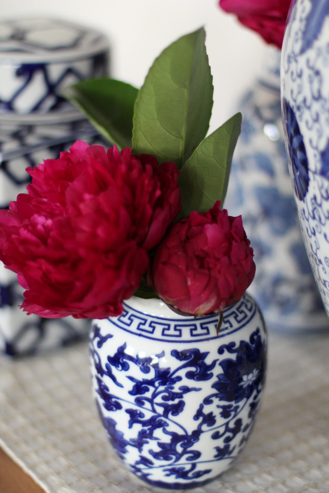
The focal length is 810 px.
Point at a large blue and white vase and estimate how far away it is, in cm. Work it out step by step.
Pixel: (179, 387)
Opposite edges: (163, 486), (189, 317)
Size in pixels = sqrt((189 - 163)^2 + (486 - 317)^2) = 171 px
Actual size ≈ 10.7 cm
Depth = focal length * actual size / size in pixels = 810 * 10.7 / 171 = 50.7 cm
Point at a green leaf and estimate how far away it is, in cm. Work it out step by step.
Pixel: (175, 102)
Opposite edges: (159, 160), (199, 29)
Size in pixels = sqrt((199 - 159)^2 + (160 - 29)^2) = 137 px
Actual size ≈ 8.2 cm
Depth = focal length * actual size / size in pixels = 810 * 8.2 / 137 = 48.5 cm
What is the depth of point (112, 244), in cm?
43.7
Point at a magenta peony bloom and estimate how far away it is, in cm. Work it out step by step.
Pixel: (203, 263)
Opposite edges: (171, 306), (239, 216)
Size in pixels = sqrt((239 - 171)^2 + (306 - 216)^2) = 113 px
Actual size ≈ 6.4 cm
Depth = focal length * actual size / size in pixels = 810 * 6.4 / 113 = 45.9 cm
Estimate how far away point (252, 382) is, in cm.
51.2
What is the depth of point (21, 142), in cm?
63.5
